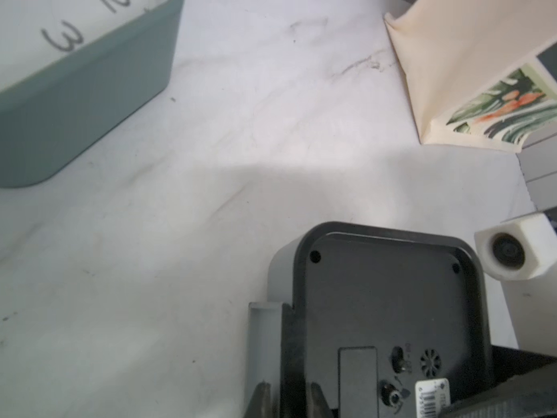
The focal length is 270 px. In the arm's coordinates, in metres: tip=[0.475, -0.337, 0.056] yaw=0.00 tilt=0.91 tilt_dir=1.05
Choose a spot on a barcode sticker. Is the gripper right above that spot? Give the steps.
Barcode sticker: at (430, 417)
Where the gripper would land: (241, 379)
Error right in the picture ≈ 0.065 m
Error up in the picture ≈ -0.014 m
Picture right, in the arm's axes = (cos(yaw), sin(yaw)) = (cos(0.00), sin(0.00)) = (1.000, 0.000)
Picture up, in the arm's axes = (-sin(yaw), cos(yaw)) = (0.000, 1.000)
Move = error right × picture right + error up × picture up = 0.065 × (1.000, 0.000) + (-0.014) × (0.000, 1.000) = (0.065, -0.014) m
Target = tip + move = (0.475, -0.337) + (0.065, -0.014) = (0.540, -0.351) m
Length of the move = √(0.065² + (-0.014)²) = 0.066 m
Lined up (within 0.02 m)? 0.066 ≥ 0.02, so no
